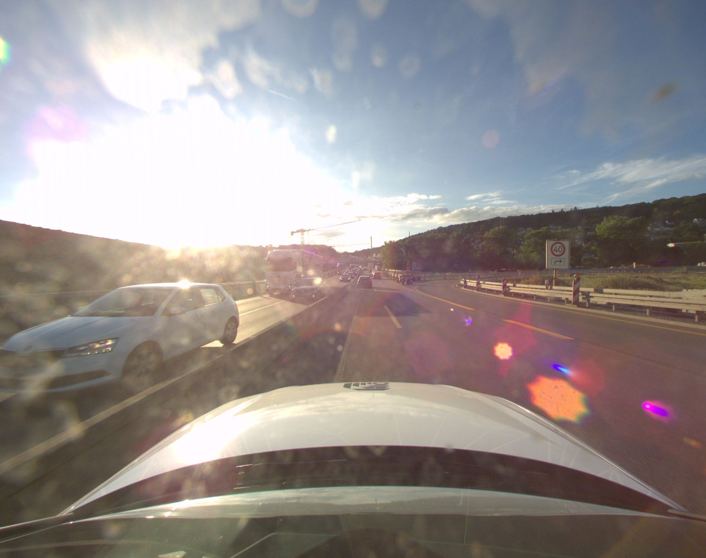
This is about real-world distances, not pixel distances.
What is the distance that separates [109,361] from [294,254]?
20.5 metres

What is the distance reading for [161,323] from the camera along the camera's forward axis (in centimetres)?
477

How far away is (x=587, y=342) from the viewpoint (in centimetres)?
601

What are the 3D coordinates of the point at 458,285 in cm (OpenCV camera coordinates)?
(1425, 82, 3712)

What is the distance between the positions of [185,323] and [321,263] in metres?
32.9

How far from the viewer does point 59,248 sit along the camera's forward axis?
61.3 feet

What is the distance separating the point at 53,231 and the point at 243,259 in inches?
1244

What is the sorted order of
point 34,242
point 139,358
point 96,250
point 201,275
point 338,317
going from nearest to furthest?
point 139,358 < point 338,317 < point 34,242 < point 96,250 < point 201,275

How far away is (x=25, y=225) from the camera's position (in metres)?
18.9

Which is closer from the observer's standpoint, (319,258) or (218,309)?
(218,309)

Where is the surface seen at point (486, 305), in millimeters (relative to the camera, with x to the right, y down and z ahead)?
(6685, 1328, 13701)

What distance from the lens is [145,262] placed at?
82.6 feet

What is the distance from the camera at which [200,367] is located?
301 centimetres

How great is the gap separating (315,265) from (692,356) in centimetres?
3059

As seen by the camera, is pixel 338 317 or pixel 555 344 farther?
pixel 338 317

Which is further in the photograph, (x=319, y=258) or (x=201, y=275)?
(x=319, y=258)

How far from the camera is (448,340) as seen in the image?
6538 millimetres

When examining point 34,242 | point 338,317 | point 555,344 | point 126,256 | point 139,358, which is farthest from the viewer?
point 126,256

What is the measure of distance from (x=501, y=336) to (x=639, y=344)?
8.68 feet

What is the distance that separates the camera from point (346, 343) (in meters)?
6.49

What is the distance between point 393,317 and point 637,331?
22.4ft

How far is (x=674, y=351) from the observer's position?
5.27m

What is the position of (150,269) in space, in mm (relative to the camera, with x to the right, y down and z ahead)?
(-17201, -854, 24494)
